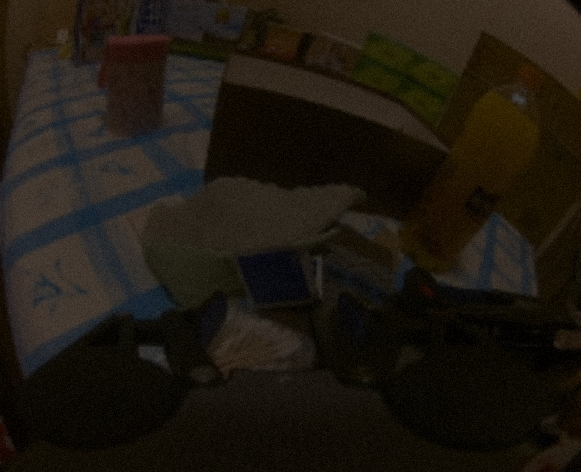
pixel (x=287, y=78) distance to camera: 16.6 inches.
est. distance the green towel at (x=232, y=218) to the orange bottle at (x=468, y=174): 9.2 inches.
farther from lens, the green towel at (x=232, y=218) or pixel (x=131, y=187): Pixel (x=131, y=187).
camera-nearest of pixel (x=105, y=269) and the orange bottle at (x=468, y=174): Pixel (x=105, y=269).
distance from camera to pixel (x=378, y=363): 2.4 inches.
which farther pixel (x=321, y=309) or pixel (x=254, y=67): Pixel (x=254, y=67).
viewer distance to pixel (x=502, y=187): 8.4 inches.
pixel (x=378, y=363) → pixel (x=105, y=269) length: 8.0 inches.
